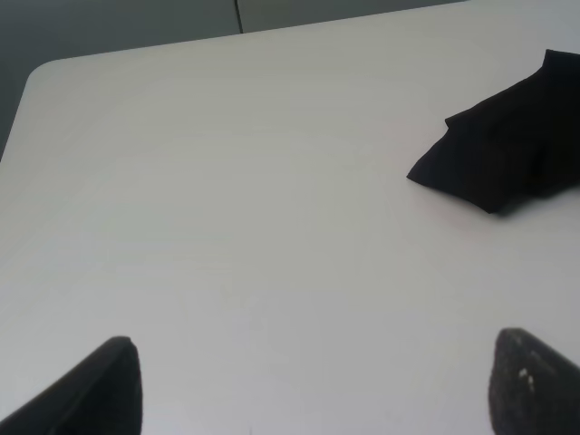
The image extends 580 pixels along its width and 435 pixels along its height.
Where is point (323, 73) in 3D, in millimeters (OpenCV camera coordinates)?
(37, -153, 602)

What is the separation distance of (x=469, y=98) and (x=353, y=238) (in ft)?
0.688

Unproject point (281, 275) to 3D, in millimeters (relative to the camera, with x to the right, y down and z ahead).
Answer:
(-6, 49, 442)

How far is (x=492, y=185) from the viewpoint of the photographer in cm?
45.9

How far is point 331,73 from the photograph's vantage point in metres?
0.600

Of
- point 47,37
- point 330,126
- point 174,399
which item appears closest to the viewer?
point 174,399

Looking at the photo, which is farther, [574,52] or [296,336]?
[574,52]

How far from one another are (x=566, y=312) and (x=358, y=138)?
0.237 m

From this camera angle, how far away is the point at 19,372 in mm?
408

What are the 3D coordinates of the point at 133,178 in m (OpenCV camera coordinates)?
(-0.148, -0.034, 0.526)

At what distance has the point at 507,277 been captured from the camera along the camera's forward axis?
422mm

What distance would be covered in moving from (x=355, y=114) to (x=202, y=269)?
0.225 m

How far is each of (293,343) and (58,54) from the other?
1.849 feet

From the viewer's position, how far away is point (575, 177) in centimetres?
46.3

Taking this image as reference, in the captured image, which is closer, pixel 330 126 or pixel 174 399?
pixel 174 399

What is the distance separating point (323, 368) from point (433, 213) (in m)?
0.166

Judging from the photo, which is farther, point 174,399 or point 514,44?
point 514,44

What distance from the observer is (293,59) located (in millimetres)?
623

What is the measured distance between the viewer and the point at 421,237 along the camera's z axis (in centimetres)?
45.3

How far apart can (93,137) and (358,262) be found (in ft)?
1.009

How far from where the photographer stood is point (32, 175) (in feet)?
1.771

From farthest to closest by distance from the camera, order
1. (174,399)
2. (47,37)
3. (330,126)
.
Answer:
1. (47,37)
2. (330,126)
3. (174,399)

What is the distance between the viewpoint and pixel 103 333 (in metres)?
0.422
